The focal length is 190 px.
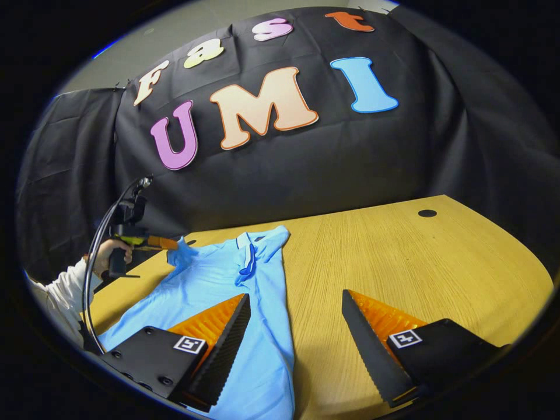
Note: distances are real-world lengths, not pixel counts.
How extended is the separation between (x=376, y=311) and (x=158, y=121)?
3.254ft

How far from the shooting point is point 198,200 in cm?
73.1

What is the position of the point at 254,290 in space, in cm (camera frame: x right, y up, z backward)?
(-4.7, -15.9, -29.6)

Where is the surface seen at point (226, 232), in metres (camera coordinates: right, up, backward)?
(-0.210, -0.097, -0.699)

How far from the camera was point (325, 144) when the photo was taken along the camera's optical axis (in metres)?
0.546

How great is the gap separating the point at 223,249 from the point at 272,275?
0.833ft

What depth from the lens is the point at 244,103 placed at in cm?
56.1

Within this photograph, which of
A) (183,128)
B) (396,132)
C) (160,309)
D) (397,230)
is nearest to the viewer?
(160,309)

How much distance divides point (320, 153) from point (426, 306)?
0.538 metres

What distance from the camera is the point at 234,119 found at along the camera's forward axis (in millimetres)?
587

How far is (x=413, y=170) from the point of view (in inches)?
19.33

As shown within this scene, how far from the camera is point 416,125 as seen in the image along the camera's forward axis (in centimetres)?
43.0

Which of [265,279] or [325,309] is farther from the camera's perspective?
[265,279]

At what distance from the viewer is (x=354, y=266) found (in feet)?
0.988

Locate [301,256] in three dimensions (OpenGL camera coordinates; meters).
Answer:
(0.046, -0.114, -0.390)

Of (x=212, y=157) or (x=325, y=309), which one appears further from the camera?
(x=212, y=157)

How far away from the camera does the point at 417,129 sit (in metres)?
0.436

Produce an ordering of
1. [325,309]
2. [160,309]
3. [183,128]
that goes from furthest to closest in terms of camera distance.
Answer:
[183,128], [160,309], [325,309]

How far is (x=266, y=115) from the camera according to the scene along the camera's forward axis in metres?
0.561

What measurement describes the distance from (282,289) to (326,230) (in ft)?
0.839

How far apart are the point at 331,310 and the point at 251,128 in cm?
62.7

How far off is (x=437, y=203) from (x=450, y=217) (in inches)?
5.23
